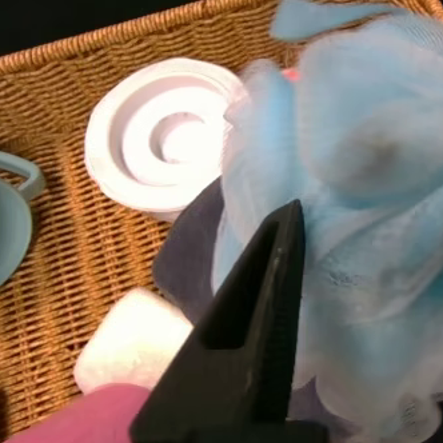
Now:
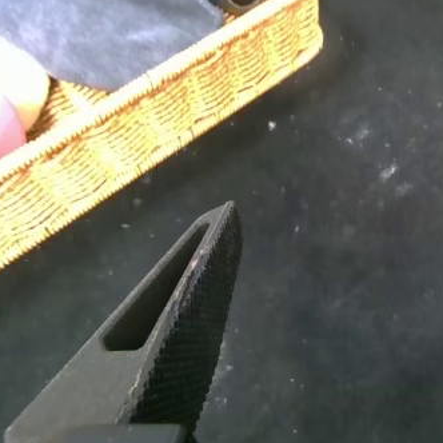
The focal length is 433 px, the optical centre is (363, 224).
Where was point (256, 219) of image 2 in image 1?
out of view
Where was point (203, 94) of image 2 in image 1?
out of view
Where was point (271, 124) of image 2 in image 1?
out of view
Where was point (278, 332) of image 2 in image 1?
out of view
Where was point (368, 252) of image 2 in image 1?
out of view
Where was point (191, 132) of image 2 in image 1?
out of view
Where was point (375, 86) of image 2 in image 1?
out of view
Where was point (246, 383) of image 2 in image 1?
out of view
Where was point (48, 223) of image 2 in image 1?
out of view
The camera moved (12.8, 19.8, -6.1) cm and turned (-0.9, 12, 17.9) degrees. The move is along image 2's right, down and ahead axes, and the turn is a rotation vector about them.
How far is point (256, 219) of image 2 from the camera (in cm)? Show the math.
Same point in image 1: out of view, so can't triangulate
Depth by eye ~ 28.2 cm
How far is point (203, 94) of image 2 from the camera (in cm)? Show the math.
Same point in image 1: out of view, so can't triangulate
Depth by eye ~ 27.7 cm
